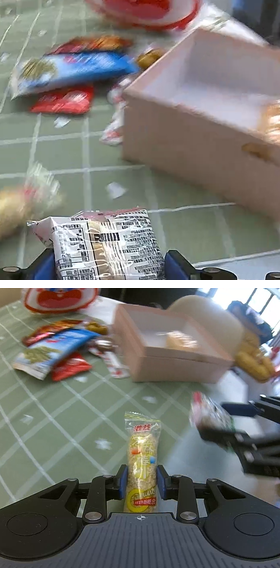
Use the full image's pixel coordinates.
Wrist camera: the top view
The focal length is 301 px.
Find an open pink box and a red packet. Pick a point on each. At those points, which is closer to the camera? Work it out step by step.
Open pink box: pixel (227, 170), depth ≈ 20.9 cm
Red packet: pixel (62, 99), depth ≈ 32.3 cm
Comparison: 20.9 < 32.3
Closer to the camera: open pink box
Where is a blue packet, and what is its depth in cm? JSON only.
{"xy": [75, 70], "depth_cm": 32.5}
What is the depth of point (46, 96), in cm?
32.8
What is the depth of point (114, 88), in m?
0.34
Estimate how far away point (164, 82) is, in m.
0.28
